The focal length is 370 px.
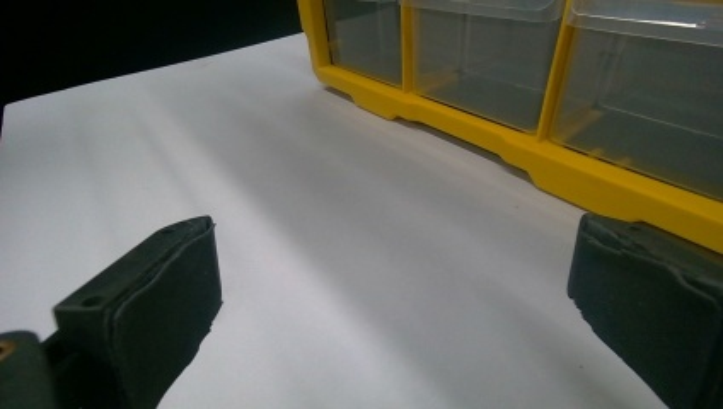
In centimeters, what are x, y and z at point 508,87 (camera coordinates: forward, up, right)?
(23.4, 7.4, 9.4)

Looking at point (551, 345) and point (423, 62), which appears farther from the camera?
point (423, 62)

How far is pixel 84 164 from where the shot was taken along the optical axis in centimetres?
31.1

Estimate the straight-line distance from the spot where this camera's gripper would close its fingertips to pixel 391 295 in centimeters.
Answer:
7.4

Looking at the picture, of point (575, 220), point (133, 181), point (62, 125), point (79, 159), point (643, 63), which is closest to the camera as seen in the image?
point (643, 63)

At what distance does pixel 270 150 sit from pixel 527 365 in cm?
23.8

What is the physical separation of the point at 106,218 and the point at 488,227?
245 millimetres

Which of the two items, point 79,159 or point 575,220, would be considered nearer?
point 575,220

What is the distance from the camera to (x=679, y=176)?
0.586 feet

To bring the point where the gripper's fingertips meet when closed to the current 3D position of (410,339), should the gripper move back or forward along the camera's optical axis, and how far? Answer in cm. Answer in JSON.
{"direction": "forward", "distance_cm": 4.4}

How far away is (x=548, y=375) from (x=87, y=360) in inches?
5.72

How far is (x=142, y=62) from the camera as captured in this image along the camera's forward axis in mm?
521

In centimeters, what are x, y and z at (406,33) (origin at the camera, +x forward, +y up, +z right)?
(28.0, 13.0, 3.5)

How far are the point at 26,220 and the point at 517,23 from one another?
0.34 m

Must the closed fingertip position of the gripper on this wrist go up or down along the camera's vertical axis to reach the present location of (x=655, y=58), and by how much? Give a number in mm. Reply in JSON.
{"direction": "up", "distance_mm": 72}

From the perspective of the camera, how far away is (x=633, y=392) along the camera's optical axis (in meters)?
0.13

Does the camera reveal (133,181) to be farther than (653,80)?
Yes

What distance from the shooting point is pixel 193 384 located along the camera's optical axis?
0.15 meters

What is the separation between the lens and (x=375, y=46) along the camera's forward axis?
322mm

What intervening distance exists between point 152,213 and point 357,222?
0.456 ft

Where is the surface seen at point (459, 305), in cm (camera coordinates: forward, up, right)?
(16.8, -4.6, 4.5)

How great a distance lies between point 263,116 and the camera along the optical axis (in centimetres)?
36.0

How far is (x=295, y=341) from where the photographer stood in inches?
6.29

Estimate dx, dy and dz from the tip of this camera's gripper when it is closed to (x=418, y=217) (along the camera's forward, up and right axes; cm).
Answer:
(10.8, -0.1, 2.5)

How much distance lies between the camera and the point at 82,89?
0.48m

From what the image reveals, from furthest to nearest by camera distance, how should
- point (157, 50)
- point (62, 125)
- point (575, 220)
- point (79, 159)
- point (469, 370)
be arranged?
1. point (157, 50)
2. point (62, 125)
3. point (79, 159)
4. point (575, 220)
5. point (469, 370)
